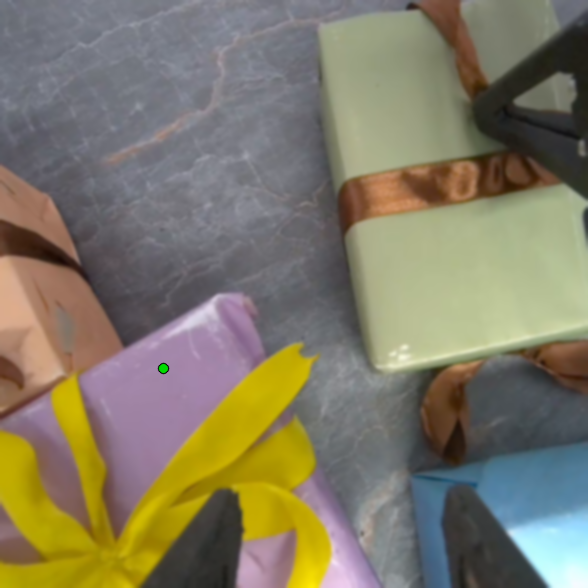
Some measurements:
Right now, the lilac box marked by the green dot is nine centimetres from the gripper tips.
